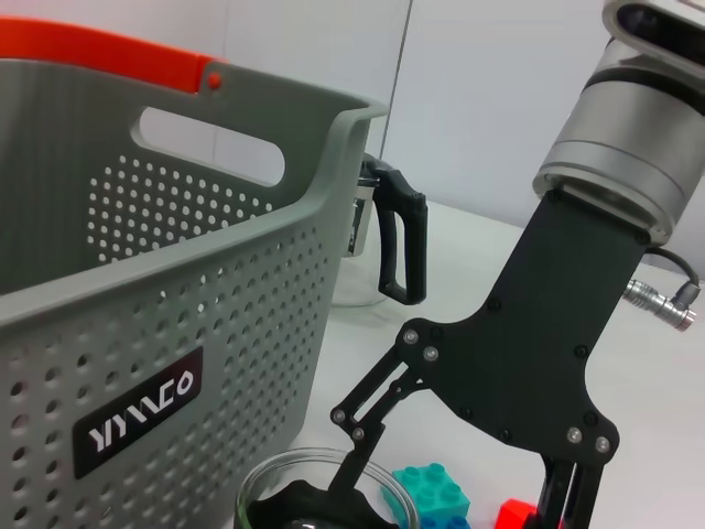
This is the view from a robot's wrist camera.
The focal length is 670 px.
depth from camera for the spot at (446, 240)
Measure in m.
Around 0.816m.
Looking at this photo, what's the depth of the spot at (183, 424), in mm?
Around 247mm.
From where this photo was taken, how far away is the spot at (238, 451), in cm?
Around 30.0cm.
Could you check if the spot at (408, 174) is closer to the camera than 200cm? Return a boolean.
True
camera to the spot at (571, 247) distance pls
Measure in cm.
Around 23.9cm.
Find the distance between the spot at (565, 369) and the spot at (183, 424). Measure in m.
Around 0.139m.
